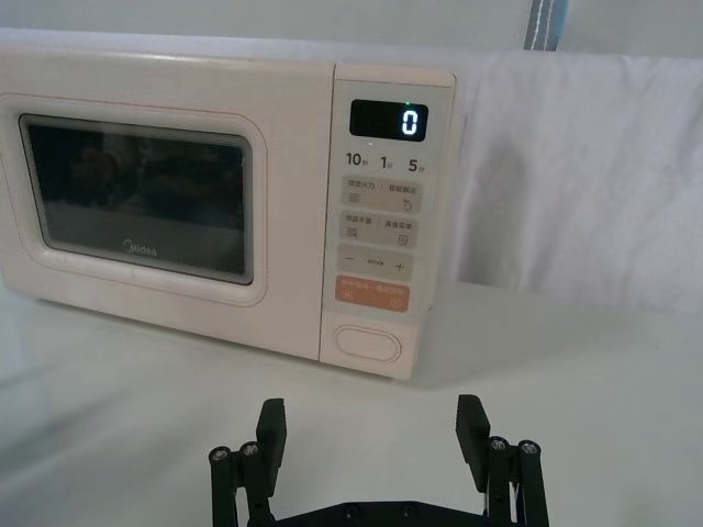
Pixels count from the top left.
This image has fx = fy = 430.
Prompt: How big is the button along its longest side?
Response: 5.6 centimeters

